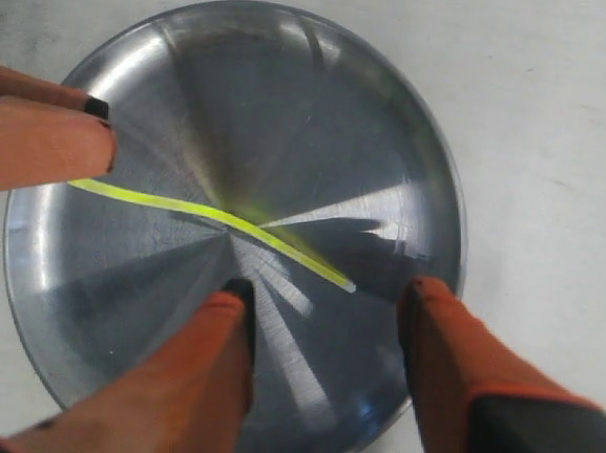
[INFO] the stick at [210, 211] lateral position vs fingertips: 7 centimeters to the left
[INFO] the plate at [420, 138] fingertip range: 16 centimeters
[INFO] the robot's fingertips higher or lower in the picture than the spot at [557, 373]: higher
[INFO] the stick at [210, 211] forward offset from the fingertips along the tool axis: 16 centimeters
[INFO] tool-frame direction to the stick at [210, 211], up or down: down
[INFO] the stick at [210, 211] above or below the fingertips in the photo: above
